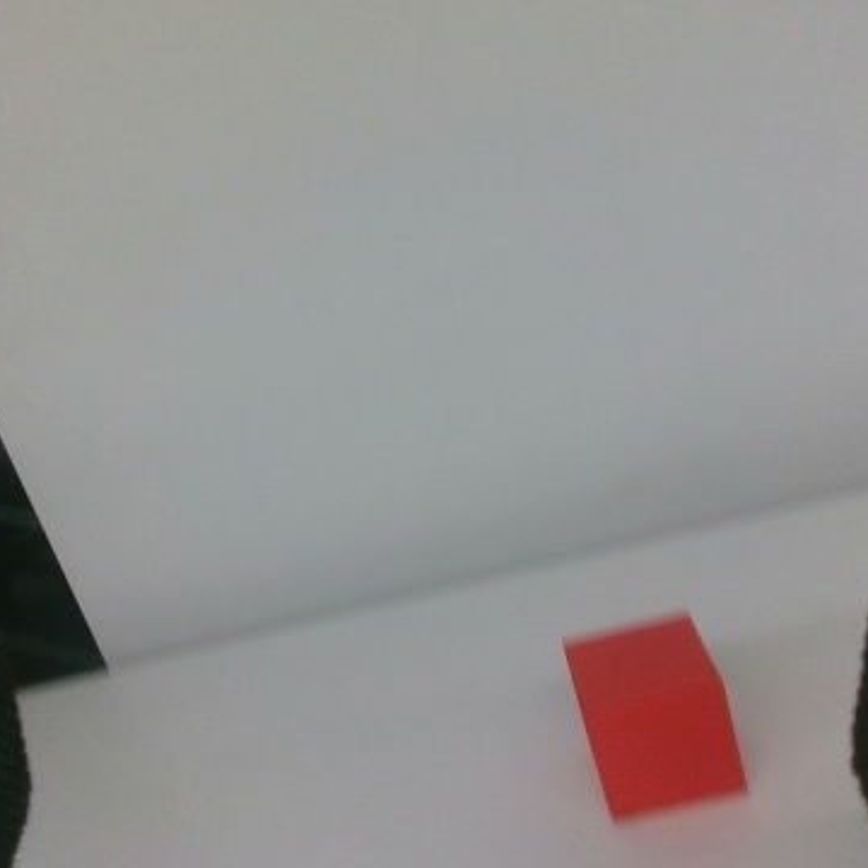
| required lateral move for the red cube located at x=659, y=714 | right |
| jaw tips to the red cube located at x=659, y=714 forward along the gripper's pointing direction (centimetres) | 21.5 |
